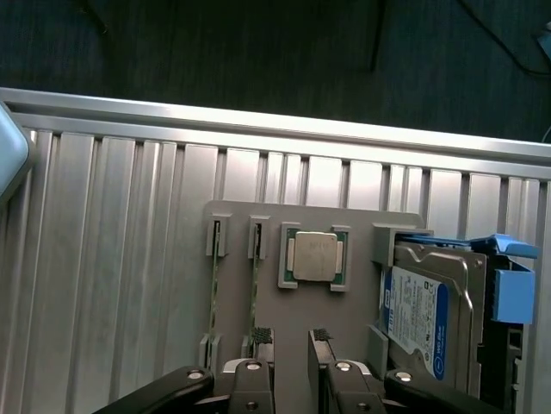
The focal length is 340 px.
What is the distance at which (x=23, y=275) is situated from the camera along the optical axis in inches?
12.49

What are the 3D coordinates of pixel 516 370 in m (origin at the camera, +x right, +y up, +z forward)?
(0.123, -0.081, 0.170)

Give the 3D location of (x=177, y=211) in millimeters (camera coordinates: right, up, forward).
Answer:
(-93, -1, 324)

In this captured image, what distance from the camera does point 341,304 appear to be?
0.32 metres

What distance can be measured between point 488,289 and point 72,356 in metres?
0.35

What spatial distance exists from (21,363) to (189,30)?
1141 mm

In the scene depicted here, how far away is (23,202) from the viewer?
32.0 cm

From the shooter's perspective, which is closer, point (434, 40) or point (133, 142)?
point (133, 142)

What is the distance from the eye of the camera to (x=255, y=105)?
1155 millimetres

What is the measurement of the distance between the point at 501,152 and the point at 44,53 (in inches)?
54.00

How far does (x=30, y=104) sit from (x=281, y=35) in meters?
1.03

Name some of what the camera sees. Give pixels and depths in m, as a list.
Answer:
- ram (255,288): 0.308 m
- grey parts holder (294,310): 0.314 m

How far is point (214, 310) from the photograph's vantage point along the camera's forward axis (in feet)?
1.01

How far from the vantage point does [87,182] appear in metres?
0.32

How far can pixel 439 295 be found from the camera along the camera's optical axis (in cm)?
20.9

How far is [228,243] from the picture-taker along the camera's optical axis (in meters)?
0.32

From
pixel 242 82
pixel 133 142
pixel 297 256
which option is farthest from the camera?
pixel 242 82
